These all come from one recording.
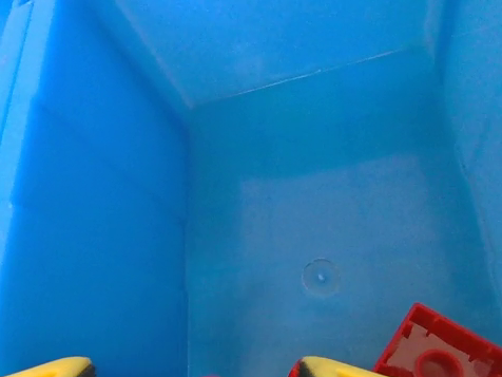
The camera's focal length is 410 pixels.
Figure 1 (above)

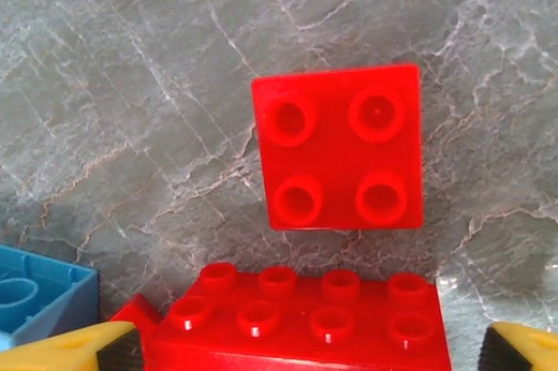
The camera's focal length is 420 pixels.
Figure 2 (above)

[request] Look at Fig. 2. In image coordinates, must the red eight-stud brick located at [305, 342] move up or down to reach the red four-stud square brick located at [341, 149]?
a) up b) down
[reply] a)
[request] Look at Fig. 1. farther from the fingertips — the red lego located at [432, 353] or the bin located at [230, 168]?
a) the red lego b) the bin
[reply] b)
